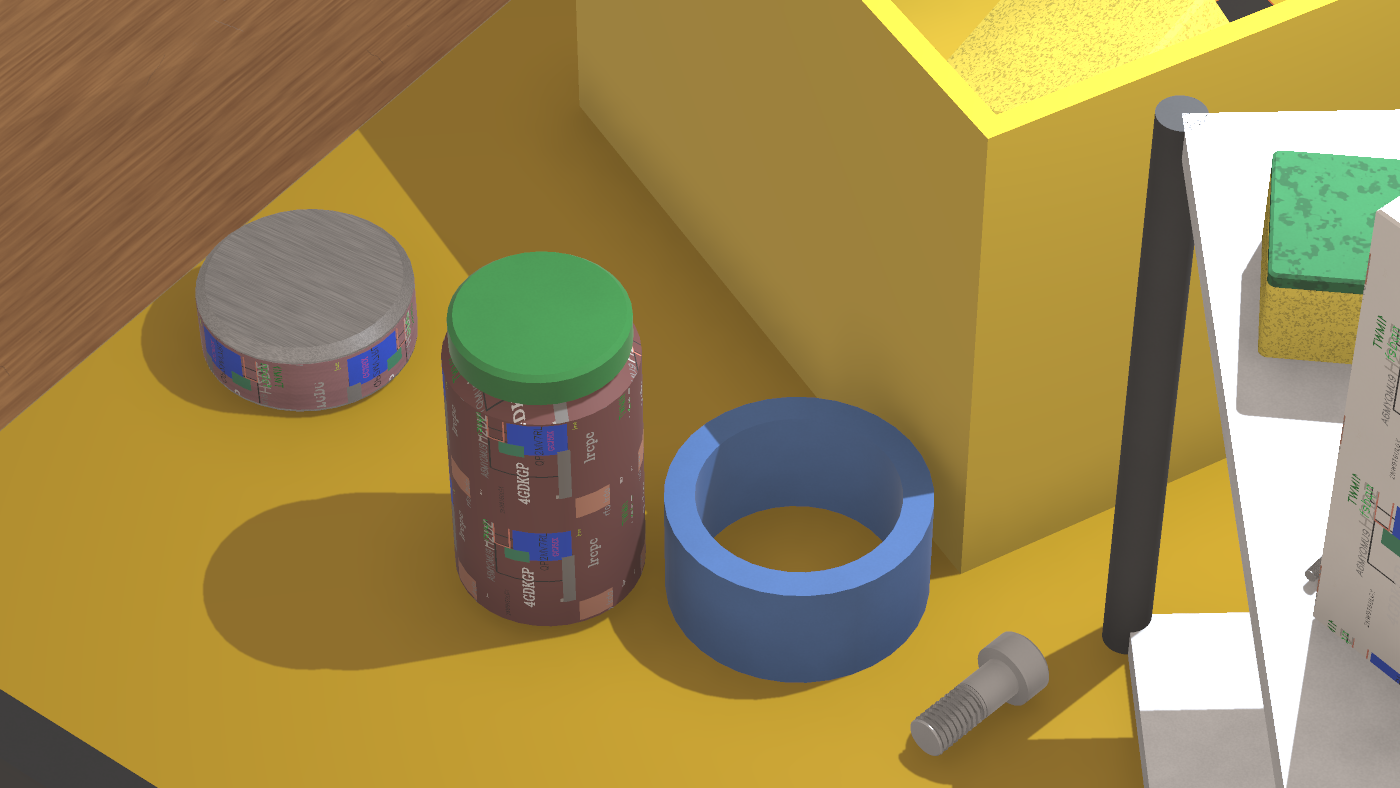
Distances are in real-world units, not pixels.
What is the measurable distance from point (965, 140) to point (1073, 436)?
0.165 metres

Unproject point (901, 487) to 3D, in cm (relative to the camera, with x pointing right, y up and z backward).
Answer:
(7.4, -3.4, -150.6)

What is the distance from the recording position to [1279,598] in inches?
46.71

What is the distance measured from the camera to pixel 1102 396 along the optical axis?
1.511m

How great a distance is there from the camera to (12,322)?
109.98 inches

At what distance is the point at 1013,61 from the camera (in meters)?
1.571

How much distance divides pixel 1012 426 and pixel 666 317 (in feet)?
0.632

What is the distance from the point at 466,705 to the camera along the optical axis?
1496 mm

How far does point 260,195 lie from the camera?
2.880 m

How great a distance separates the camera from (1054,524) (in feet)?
5.082

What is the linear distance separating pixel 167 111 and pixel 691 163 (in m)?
1.368

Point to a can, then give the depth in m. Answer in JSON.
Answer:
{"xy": [307, 310], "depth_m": 1.587}

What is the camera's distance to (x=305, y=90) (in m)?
2.956

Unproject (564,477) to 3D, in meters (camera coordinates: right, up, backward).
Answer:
(-0.048, -0.030, -1.457)

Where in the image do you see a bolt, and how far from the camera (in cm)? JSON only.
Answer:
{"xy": [983, 692], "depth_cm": 147.4}

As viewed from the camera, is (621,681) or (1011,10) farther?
(1011,10)

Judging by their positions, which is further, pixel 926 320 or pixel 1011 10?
pixel 1011 10

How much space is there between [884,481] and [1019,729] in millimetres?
108
